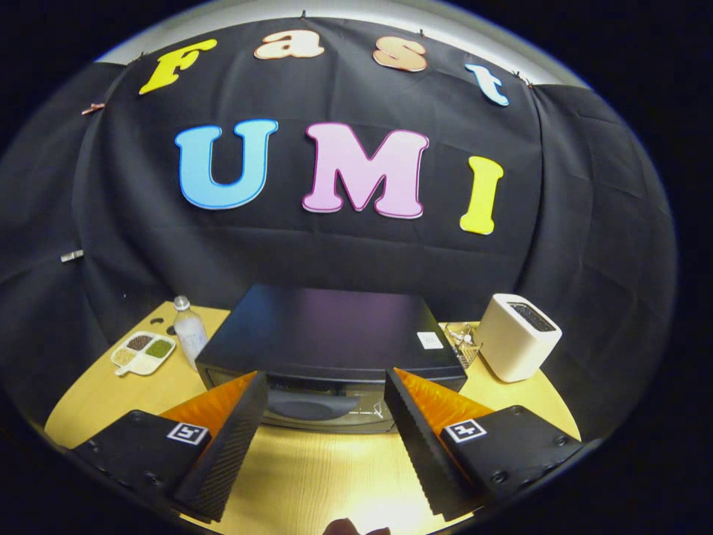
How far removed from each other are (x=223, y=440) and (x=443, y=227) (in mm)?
779

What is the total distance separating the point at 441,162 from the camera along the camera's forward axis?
661mm

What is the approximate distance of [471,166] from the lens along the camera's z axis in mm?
675

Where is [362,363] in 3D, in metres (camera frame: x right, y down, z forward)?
(0.010, 0.121, 0.250)

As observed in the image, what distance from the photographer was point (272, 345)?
25.9 centimetres

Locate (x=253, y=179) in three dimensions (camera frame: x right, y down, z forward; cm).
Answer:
(-28.6, -29.6, 61.3)

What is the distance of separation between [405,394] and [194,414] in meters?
0.105

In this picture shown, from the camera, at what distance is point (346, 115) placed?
0.581m

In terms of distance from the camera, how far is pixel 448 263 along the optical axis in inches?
30.40

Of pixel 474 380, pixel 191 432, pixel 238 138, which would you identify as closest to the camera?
pixel 191 432

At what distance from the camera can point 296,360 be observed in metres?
0.242

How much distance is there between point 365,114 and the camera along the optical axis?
58.6cm

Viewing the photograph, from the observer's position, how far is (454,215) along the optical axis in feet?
2.370

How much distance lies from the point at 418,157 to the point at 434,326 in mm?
570

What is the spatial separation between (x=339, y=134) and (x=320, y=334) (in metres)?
0.614

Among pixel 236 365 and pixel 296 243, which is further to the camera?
pixel 296 243

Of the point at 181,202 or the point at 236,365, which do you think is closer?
the point at 236,365
